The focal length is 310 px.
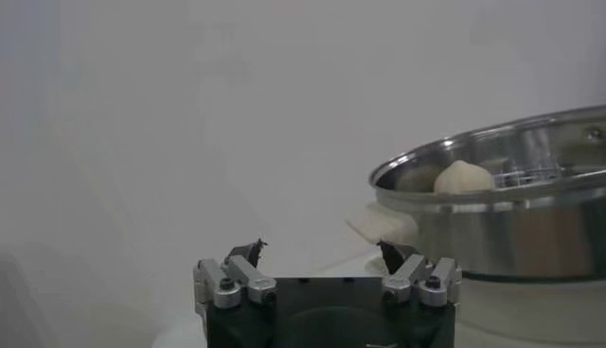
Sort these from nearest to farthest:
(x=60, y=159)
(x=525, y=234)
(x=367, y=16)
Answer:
1. (x=525, y=234)
2. (x=60, y=159)
3. (x=367, y=16)

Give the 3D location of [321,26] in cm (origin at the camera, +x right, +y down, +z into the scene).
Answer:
(3.3, -28.7, 59.6)

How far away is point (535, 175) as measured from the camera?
40.7cm

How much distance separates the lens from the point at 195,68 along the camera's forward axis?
0.557 meters

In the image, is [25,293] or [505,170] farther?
[25,293]

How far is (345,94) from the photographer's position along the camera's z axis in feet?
2.053

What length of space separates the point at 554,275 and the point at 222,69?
1.795 feet

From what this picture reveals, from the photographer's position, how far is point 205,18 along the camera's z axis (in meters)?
0.550

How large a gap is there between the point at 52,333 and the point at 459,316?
27.01 inches

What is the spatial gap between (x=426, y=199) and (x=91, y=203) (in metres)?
0.561

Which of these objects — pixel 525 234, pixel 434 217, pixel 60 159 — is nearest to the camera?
pixel 525 234

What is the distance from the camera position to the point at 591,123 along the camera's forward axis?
363 millimetres

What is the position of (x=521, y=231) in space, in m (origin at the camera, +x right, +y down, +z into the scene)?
(0.155, 0.040, 0.220)

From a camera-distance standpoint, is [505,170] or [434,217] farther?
[505,170]

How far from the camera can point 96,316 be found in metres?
0.577

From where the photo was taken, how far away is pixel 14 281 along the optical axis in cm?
53.9

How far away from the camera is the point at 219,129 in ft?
1.905

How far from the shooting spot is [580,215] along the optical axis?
20.4 cm

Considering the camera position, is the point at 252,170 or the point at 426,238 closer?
the point at 426,238

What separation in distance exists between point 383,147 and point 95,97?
546 millimetres

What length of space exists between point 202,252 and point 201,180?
143mm

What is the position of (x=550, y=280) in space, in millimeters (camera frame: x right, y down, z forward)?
(175, 75, 220)

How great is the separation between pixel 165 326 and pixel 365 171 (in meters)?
0.507
